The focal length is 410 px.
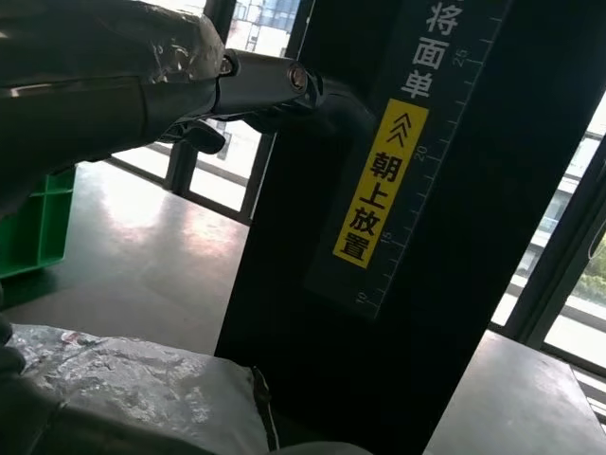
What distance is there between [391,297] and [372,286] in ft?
0.040

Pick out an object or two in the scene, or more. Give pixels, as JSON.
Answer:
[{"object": "yellow label", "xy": [374, 183]}]

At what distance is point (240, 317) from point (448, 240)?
14.2cm

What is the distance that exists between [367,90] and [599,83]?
0.357 feet

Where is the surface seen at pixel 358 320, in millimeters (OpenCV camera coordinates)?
(33, 57, 253)

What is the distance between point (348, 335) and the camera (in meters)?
0.257

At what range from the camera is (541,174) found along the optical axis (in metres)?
0.216

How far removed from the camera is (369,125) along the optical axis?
236mm

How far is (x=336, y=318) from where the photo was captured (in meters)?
0.257

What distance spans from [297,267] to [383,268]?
0.053 meters

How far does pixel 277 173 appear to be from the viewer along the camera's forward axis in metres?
0.254

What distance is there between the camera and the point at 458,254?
0.231m

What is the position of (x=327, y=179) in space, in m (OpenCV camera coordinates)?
(0.014, -0.029, 0.246)

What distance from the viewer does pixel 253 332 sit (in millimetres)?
277

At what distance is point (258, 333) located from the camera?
0.904ft
